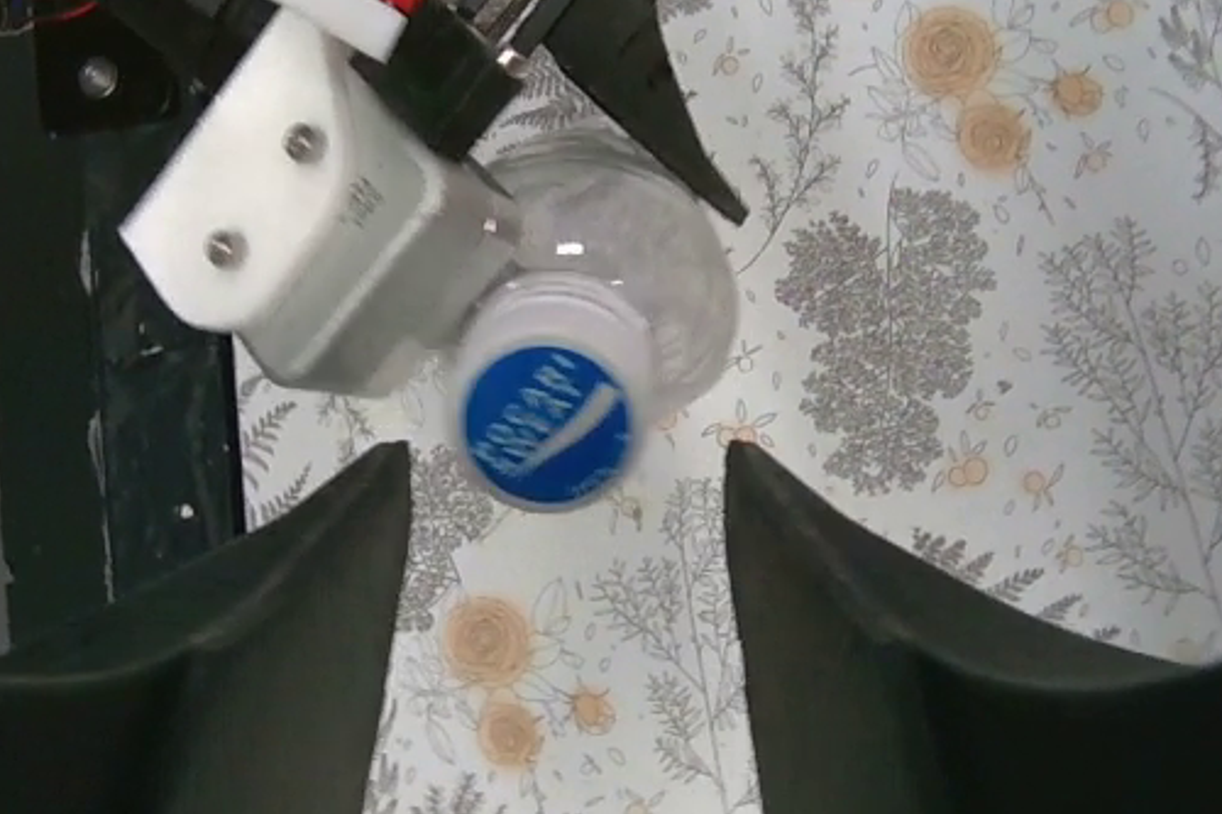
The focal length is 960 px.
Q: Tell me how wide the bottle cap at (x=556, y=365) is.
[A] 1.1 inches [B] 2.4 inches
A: A
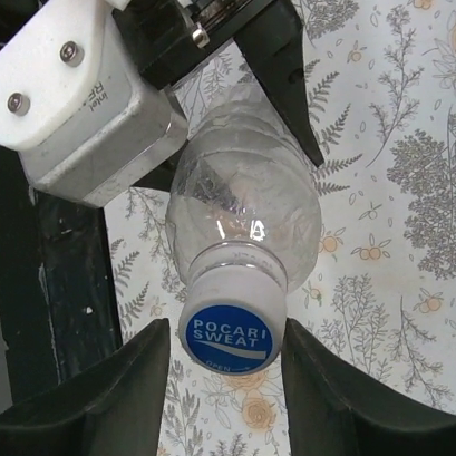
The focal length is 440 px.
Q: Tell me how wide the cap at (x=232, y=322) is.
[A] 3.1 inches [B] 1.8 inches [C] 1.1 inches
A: C
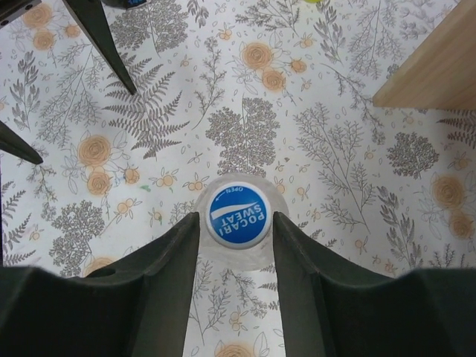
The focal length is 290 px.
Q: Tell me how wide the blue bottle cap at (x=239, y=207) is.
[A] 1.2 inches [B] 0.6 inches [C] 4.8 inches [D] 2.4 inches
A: A
